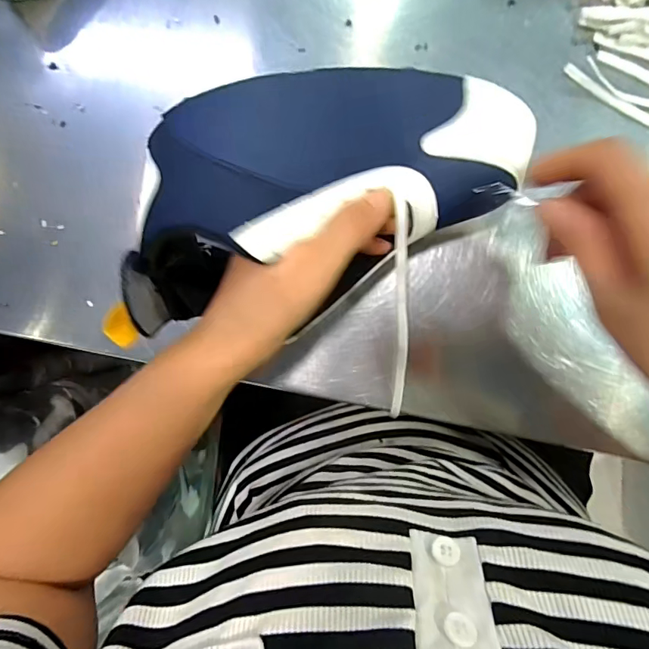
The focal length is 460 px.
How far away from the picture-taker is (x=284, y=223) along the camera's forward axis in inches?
8.80

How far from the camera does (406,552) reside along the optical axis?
0.607 feet

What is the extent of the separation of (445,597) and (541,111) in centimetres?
30.8

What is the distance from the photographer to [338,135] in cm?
23.8

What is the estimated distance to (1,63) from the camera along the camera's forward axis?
0.35 meters

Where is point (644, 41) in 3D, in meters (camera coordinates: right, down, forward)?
(0.213, -0.188, 0.304)

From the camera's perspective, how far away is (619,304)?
17.9 centimetres

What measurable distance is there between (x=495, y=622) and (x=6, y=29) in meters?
0.49

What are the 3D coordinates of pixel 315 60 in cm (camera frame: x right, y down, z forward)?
(-0.7, -19.3, 33.4)

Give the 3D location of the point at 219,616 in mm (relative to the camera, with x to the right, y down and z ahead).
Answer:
(-40, 112, 176)

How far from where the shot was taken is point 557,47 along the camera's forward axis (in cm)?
31.3

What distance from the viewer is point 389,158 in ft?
0.81

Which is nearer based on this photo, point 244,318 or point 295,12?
point 244,318

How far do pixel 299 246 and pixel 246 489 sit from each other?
26.4 cm

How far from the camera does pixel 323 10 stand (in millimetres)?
330

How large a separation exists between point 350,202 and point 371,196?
0.01m

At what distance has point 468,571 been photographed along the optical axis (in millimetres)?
180

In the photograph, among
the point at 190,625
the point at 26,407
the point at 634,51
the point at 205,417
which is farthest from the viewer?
the point at 26,407

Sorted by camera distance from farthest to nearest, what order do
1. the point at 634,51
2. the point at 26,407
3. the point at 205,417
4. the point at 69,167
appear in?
the point at 26,407
the point at 69,167
the point at 634,51
the point at 205,417

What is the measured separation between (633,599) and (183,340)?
0.23 meters

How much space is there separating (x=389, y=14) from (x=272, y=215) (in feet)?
0.69
